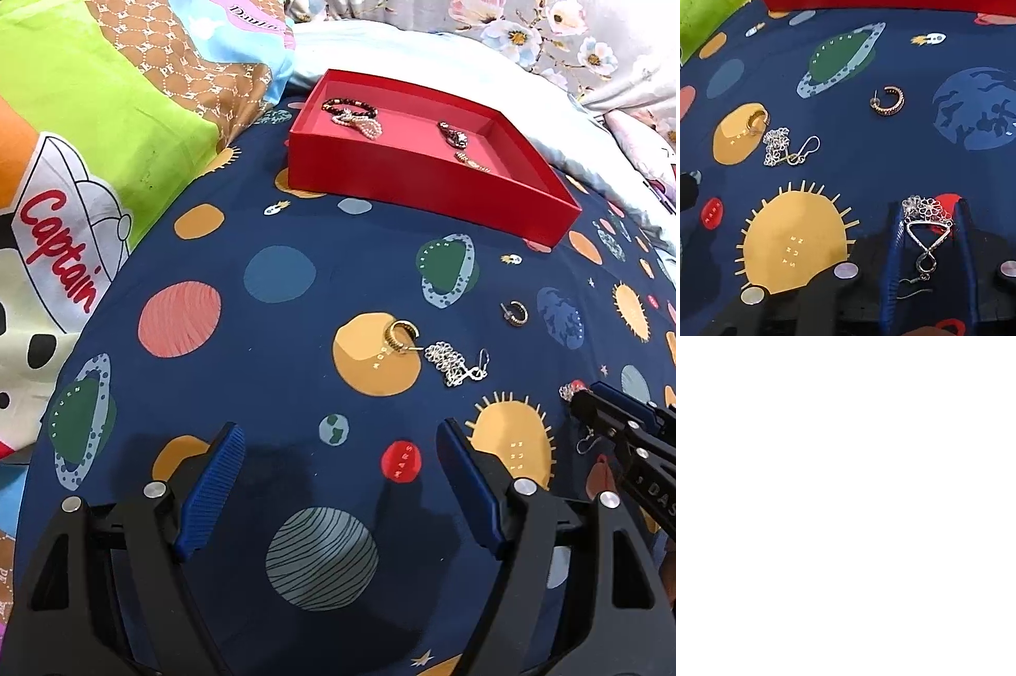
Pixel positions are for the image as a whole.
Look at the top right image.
Farther one, the spot at pixel 753,111 or the silver drop earring near 925,234?
Answer: the spot at pixel 753,111
depth from camera for the spot at pixel 832,74
A rough figure will do.
Answer: 8 inches
Along the viewing direction, how far away is the spot at pixel 936,55? A rough figure will do.
Answer: 7 inches
camera distance: the spot at pixel 753,156 less than the spot at pixel 734,79?
Answer: yes
Based on this photo, what's the distance between the spot at pixel 978,35 and the silver drop earring near 925,234? A rough figure will do.
Answer: 5 inches
What is the true 3D distance from the spot at pixel 820,168 to the spot at pixel 832,74? A rough figure will do.
Answer: 3 inches
